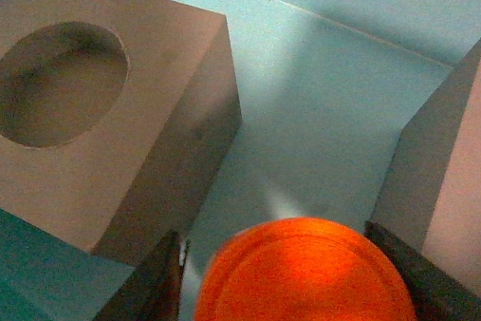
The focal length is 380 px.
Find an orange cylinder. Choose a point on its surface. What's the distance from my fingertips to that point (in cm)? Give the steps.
Where the fingertips would meet: pixel (255, 234), depth ≈ 10.0 cm
Orange cylinder: pixel (305, 298), depth ≈ 7.8 cm
Forward = object depth - fingertip depth = 7.8 - 10.0 = -2.2 cm
Right of the fingertips ≈ 0.9 cm
Down from the fingertips ≈ 0.8 cm
Total distance = sqrt(forward^2 + right^2 + down^2) = sqrt((-2.2)^2 + 0.9^2 + 0.8^2) = 2.5 cm
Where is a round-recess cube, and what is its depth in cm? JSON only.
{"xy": [78, 103], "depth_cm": 13.6}
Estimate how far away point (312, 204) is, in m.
0.181
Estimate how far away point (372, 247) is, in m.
0.080
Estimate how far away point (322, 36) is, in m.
0.221
